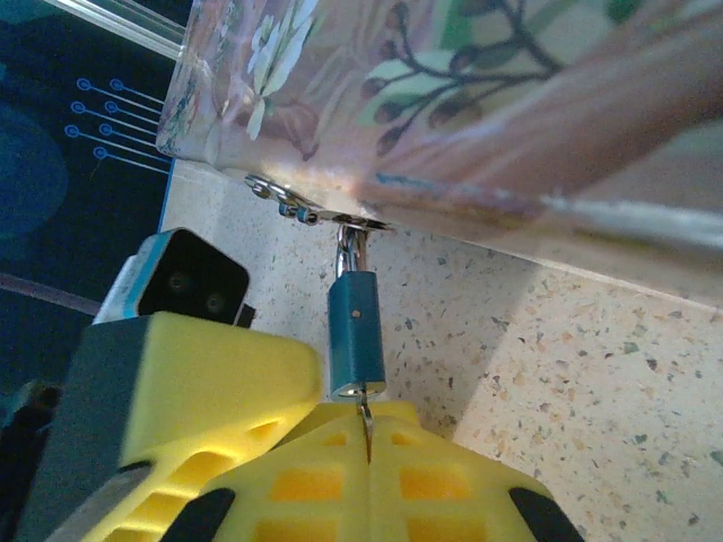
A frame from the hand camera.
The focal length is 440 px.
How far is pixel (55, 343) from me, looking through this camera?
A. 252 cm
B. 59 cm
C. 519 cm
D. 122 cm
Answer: B
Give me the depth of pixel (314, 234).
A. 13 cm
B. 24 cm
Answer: B
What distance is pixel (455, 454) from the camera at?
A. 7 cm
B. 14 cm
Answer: A
